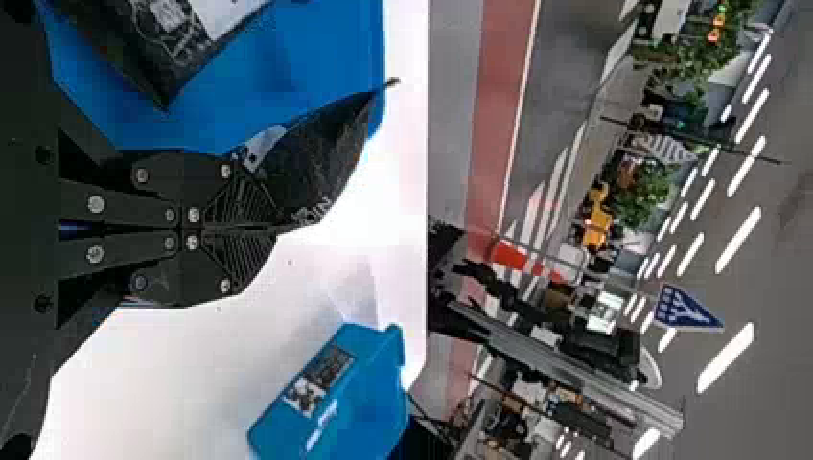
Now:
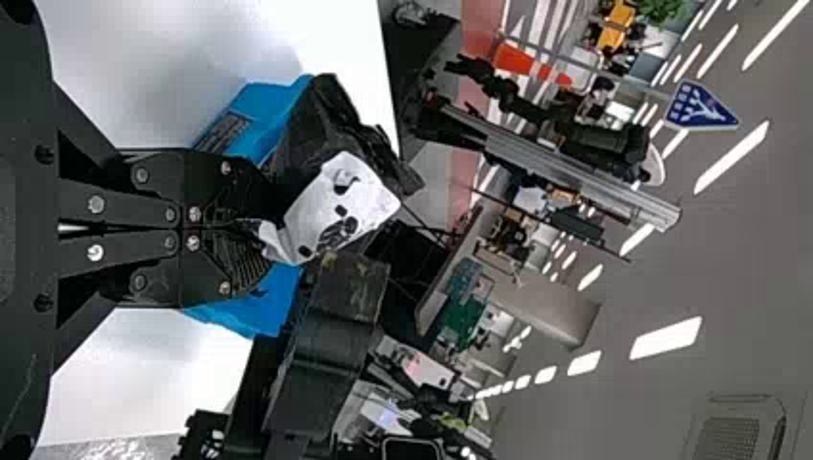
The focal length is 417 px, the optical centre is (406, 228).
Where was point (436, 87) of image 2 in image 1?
[443, 285]
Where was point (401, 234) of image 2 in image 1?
hidden
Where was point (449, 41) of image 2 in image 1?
[456, 247]
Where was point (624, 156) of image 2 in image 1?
[618, 359]
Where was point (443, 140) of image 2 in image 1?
[450, 333]
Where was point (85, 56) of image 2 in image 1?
[273, 322]
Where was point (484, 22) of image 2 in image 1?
[483, 224]
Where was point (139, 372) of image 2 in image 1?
out of view
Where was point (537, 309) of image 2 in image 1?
out of view
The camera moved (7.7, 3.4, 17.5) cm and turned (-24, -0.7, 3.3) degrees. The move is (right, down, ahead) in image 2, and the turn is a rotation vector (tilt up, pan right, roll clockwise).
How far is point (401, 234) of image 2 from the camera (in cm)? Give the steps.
Same point in image 1: hidden, so can't triangulate
Depth by eye ≈ 297.4 cm
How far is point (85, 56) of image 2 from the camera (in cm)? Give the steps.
Same point in image 1: (273, 322)
Lens distortion: small
Without the rotation = (273, 322) rotated by (24, 0.7, -3.3) degrees = (280, 152)
Parallax in x = 280 - 85 = 195 px
Pixels from centre = 280 - 406 = -126 px
Depth = (focal length × move right - pixels from centre × move ahead) / parallax = (417 × 7.7 - (-126) × 17.5) / 195 = (3210.9 - (-2205)) / 195 = 5415.9 / 195 = 27.8 cm
